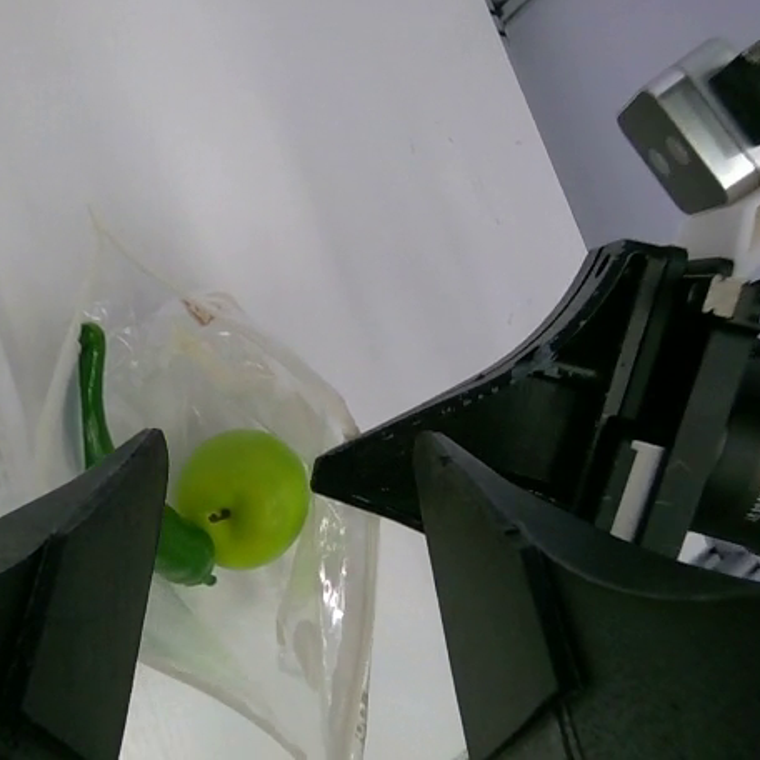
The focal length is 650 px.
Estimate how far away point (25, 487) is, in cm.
28.8
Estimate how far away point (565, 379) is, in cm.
18.5
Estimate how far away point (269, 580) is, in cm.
42.4
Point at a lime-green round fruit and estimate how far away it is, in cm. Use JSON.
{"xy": [244, 484], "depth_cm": 36.9}
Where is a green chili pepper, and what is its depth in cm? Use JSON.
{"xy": [185, 560], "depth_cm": 34.5}
